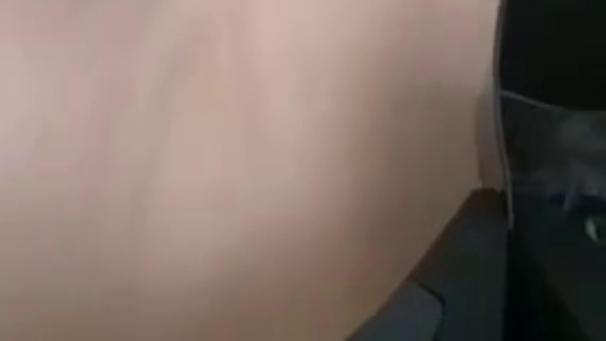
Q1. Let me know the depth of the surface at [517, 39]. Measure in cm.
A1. 11.9 centimeters

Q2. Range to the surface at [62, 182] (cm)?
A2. 10.5 centimeters

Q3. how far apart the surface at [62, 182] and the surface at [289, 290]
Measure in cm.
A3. 3.6 centimeters

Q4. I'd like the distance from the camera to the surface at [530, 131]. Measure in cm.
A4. 11.4 centimeters

